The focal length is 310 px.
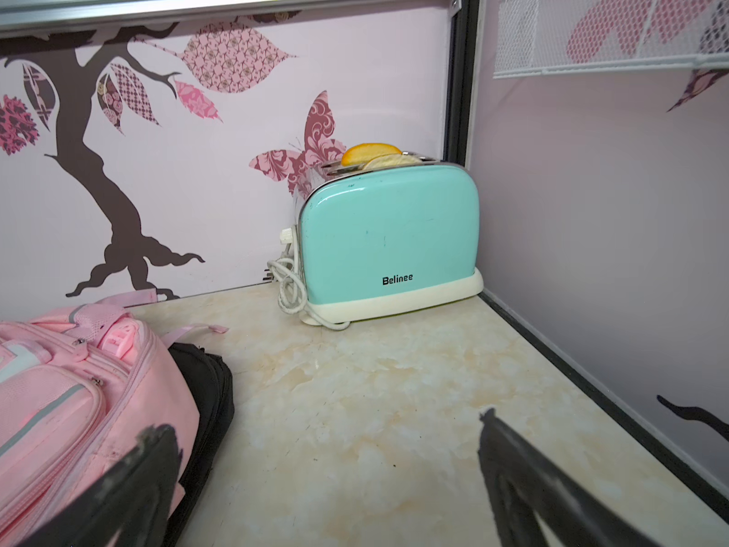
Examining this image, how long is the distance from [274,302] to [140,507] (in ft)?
1.488

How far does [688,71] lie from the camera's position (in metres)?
0.275

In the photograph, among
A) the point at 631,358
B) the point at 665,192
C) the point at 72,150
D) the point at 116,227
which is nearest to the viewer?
the point at 665,192

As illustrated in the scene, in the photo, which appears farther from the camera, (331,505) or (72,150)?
(72,150)

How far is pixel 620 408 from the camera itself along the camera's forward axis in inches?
14.56

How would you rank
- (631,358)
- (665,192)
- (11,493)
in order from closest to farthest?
(11,493) → (665,192) → (631,358)

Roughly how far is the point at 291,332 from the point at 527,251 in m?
0.360

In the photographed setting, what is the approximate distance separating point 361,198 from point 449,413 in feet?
0.795

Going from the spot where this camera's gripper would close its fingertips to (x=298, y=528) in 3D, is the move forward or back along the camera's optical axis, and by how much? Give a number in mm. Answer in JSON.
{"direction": "forward", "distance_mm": 143}

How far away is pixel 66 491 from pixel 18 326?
0.334 metres

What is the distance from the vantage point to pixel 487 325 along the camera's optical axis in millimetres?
447

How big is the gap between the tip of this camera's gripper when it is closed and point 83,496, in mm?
63

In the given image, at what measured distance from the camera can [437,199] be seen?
0.401 m

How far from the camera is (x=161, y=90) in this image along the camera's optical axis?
17.32 inches

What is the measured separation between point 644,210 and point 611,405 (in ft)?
0.649

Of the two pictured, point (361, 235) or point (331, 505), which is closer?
point (331, 505)

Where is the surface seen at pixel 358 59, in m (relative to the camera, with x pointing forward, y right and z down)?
(0.496, -0.013, -0.326)

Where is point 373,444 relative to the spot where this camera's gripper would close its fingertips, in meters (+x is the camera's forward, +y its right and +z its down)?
(0.203, 0.018, 0.103)

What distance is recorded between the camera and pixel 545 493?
0.228 ft

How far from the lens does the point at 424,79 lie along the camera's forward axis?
21.05 inches

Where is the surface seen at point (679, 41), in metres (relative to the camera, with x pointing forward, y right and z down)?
(0.257, 0.235, -0.163)

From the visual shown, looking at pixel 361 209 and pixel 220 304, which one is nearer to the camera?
pixel 361 209

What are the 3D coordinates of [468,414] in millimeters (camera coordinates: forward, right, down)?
(327, 102, 132)

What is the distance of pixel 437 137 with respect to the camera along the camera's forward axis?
22.97 inches

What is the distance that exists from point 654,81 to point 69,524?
17.46 inches

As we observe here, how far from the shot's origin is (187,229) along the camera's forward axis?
0.531 meters

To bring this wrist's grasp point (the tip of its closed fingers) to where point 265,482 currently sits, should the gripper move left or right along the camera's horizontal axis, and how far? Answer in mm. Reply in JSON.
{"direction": "left", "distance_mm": 78}
